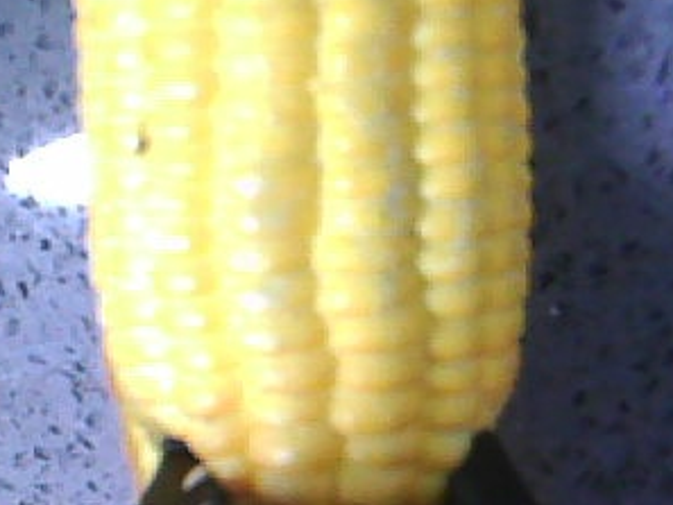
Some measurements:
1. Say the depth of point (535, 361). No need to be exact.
about 14 cm
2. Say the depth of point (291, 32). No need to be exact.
about 9 cm
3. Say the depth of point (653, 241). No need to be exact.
about 13 cm
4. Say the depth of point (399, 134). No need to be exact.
about 9 cm
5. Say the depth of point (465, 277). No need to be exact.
about 9 cm
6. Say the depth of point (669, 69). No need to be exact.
about 13 cm
